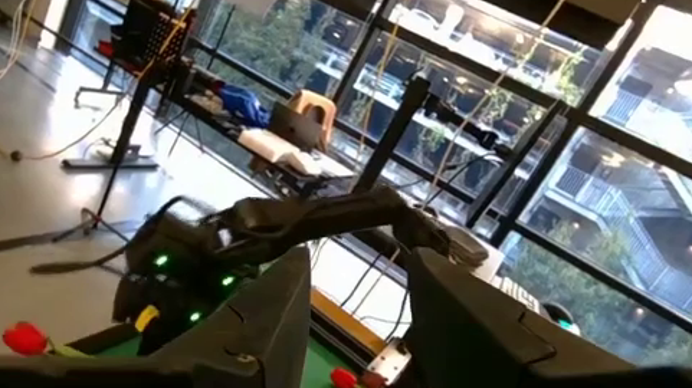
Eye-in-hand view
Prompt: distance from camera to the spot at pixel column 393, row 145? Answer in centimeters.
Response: 128.3 centimeters

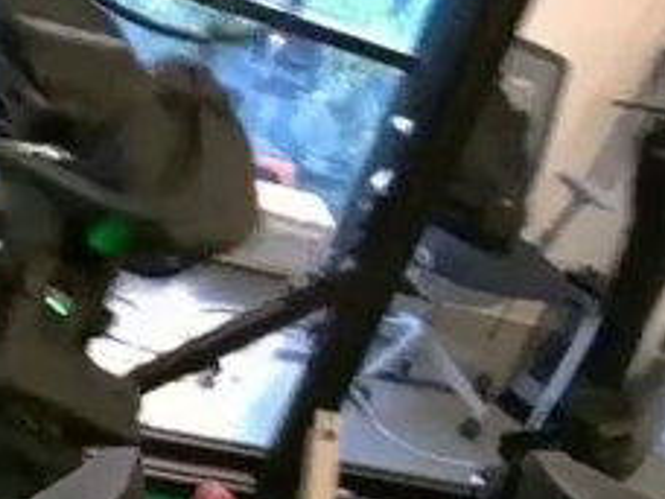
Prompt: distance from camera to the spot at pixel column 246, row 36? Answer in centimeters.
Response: 358.8 centimeters

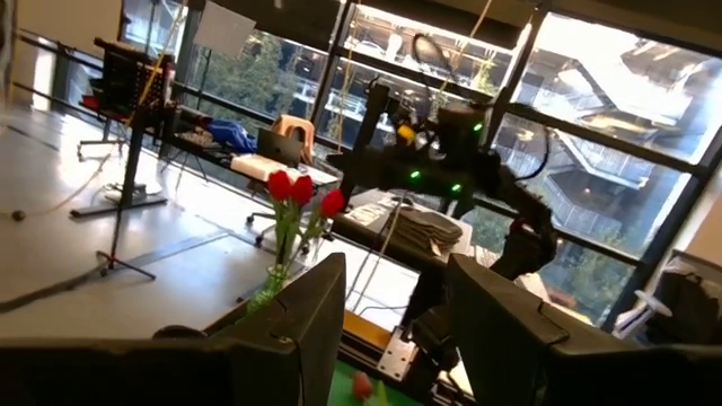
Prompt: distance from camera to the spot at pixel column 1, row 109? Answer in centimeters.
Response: 345.4 centimeters

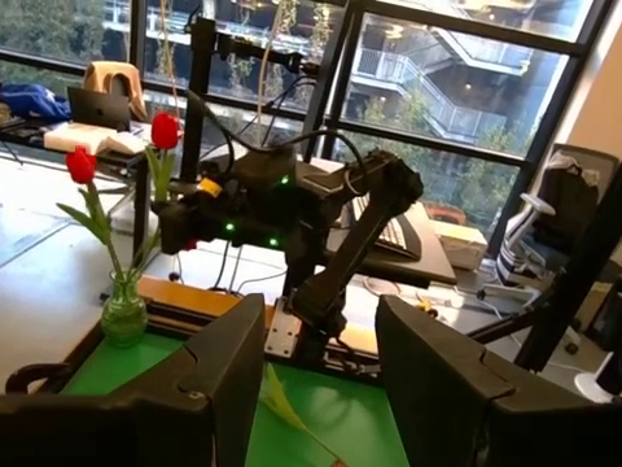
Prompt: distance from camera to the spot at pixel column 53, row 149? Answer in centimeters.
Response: 173.7 centimeters

